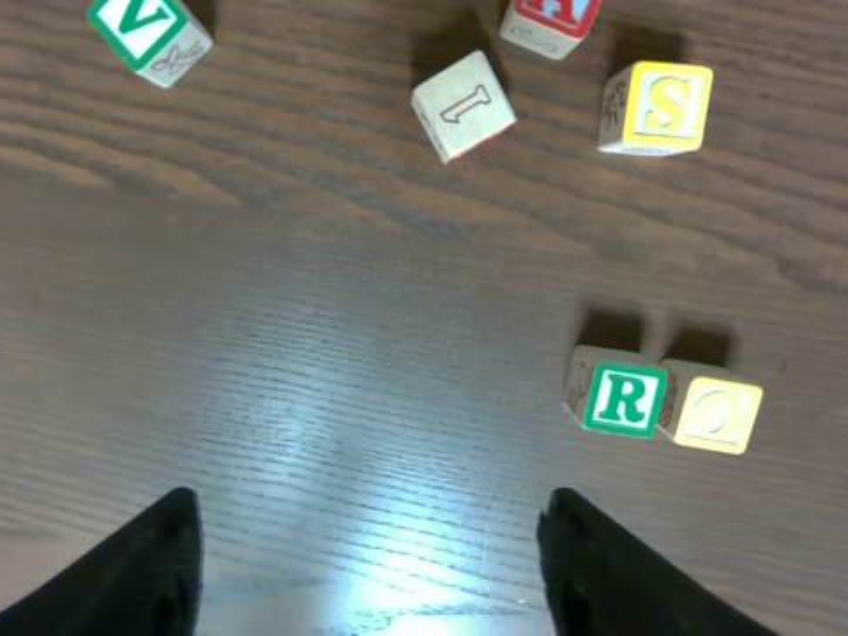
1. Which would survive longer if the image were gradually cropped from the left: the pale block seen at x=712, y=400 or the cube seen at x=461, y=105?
the pale block
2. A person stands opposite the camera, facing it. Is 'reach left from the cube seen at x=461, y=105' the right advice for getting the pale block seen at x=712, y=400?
yes
